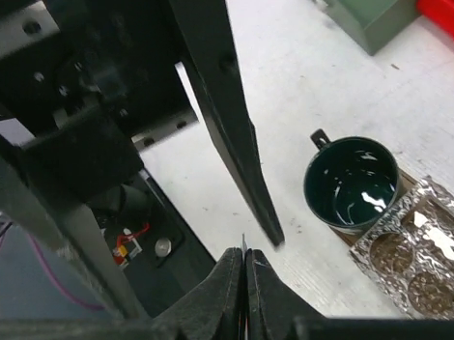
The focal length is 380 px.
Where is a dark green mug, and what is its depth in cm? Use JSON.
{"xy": [352, 182], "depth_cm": 43.0}
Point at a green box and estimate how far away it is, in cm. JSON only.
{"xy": [371, 8], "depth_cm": 49.9}
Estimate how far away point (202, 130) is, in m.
0.600
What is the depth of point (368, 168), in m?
0.412
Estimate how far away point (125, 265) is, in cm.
61.6
